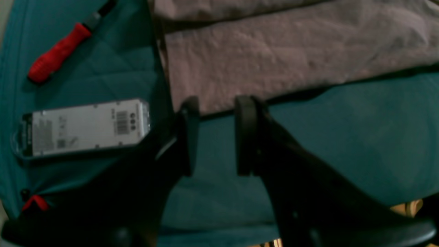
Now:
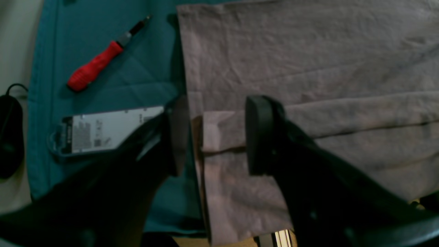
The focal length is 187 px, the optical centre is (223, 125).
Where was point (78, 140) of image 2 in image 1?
[38, 140]
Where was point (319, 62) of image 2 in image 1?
[320, 45]
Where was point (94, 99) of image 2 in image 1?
[59, 92]
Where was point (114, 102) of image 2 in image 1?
[82, 95]
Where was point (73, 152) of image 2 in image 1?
[34, 155]
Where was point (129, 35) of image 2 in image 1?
[98, 17]
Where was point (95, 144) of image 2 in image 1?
[58, 146]
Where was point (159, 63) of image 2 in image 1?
[135, 49]
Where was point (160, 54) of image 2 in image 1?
[136, 37]
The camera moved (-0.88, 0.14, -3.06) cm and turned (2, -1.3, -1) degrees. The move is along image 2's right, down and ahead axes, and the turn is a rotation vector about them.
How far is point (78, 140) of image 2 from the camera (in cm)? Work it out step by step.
In image 1: (38, 140)
Lens distortion: small
Corrected for the turn = (38, 140) rotated by (-2, 1.3, 1) degrees = (45, 143)
Disparity in x = 45 - 78 = -33 px
Pixels from centre = 45 - 223 = -178 px
Depth = (focal length × move right - pixels from centre × move ahead) / disparity = (187 × (-0.88) - (-178) × (-3.06)) / (-33) = (-164.56 - 544.68) / (-33) = -709.24 / (-33) = 21.5 cm
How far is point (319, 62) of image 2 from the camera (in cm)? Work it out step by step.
In image 1: (320, 45)
Lens distortion: small
Corrected for the turn = (320, 45) rotated by (-2, 1.3, 1) degrees = (325, 53)
Disparity in y = 53 - 62 = -9 px, too small to triangulate
Depth by eye ≈ 23.0 cm
